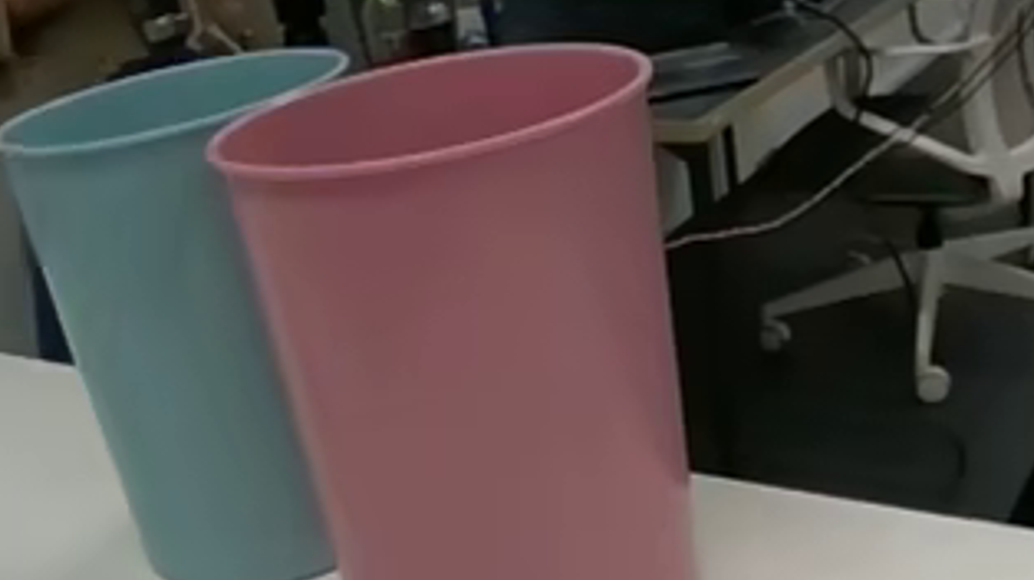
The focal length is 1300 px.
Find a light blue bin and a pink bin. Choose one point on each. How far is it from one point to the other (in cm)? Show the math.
Light blue bin: at (149, 275), depth ≈ 53.9 cm
Pink bin: at (472, 331), depth ≈ 42.8 cm
Offset across the image ≈ 13.8 cm
Depth offset = 53.9 - 42.8 = 11.1 cm
Total distance = sqrt(offset across the image^2 + depth offset^2) = sqrt(13.8^2 + 11.1^2) = 17.7 cm
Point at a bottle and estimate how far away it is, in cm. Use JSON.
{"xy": [383, 31], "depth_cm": 163.2}
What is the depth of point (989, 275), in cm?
239.0
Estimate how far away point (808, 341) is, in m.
2.538
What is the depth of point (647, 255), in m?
0.460
